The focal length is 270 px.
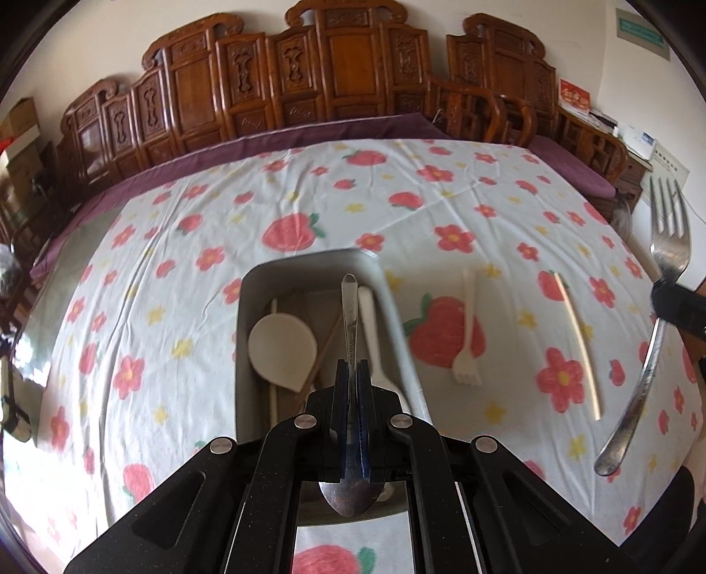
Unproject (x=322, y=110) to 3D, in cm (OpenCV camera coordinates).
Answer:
(-12.9, -81.4, 94.9)

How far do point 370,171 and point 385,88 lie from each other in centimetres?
84.1

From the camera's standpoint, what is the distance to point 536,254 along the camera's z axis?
30.6 centimetres

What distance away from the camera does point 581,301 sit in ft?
0.84

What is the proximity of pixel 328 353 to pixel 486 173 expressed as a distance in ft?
1.50

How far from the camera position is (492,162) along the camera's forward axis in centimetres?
47.7

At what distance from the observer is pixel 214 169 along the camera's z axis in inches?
19.80

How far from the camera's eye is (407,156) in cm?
47.7

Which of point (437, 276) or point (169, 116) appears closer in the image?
point (437, 276)

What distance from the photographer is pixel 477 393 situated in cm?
20.8

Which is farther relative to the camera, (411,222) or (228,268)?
(411,222)

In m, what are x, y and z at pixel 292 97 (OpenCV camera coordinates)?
(-0.253, -0.858, 0.893)

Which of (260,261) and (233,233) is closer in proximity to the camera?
(260,261)

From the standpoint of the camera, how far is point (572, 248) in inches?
12.40

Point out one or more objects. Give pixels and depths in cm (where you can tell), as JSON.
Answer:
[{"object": "chopstick", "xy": [581, 344], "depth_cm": 22.2}, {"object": "round white ladle", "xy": [281, 348], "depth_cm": 21.1}, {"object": "white bin", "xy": [309, 262], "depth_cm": 24.2}, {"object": "white plastic fork", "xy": [467, 348], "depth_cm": 23.1}, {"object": "metal spoon", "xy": [349, 309]}, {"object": "white spoon", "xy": [370, 327], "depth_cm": 24.1}]

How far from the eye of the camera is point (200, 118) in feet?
2.84

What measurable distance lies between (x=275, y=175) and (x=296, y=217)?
0.16 m

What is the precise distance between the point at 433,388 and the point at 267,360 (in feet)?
0.46
